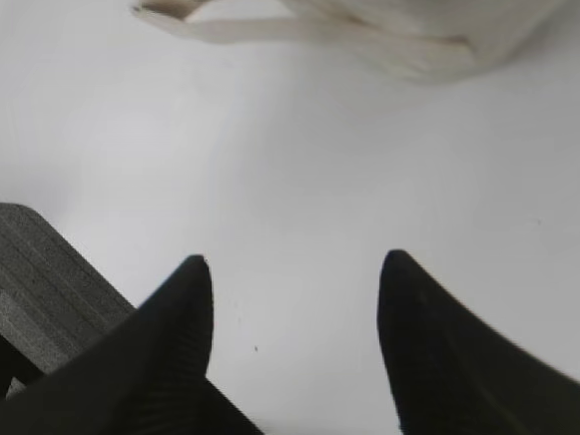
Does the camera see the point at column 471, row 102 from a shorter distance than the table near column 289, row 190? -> Yes
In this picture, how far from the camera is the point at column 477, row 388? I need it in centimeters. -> 6.7 centimeters
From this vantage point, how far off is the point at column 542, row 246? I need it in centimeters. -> 18.1 centimeters
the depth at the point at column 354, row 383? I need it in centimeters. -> 21.2 centimeters
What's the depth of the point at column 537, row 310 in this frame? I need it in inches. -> 7.2 inches
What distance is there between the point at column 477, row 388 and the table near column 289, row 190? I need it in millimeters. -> 160 millimeters
